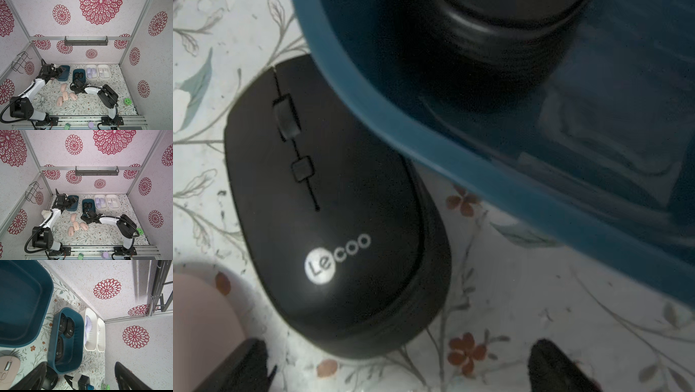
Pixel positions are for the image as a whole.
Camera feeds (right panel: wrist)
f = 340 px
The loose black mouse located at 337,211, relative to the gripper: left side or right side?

Easy: left.

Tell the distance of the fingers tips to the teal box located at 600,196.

Roughly 8.4 cm.

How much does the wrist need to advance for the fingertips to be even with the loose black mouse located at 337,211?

About 2.1 cm along the axis.

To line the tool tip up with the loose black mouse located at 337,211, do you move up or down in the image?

The gripper should go up.

